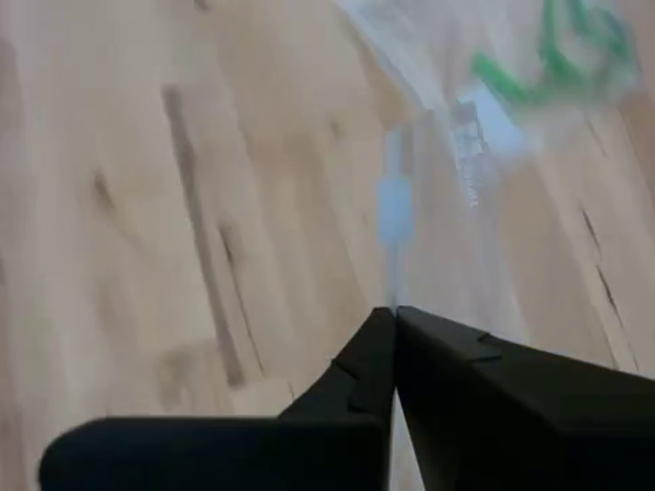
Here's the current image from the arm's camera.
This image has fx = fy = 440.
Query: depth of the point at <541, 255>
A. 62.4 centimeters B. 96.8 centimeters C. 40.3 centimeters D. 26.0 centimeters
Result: D.
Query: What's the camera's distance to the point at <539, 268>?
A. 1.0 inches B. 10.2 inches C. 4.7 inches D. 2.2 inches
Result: B.
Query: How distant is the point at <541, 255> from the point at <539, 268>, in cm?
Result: 0.8 centimeters
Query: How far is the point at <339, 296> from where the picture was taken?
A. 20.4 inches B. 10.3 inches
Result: B.
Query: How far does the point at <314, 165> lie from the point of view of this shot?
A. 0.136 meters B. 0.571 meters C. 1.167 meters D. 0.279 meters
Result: D.
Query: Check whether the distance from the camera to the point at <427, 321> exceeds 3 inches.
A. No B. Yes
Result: B.
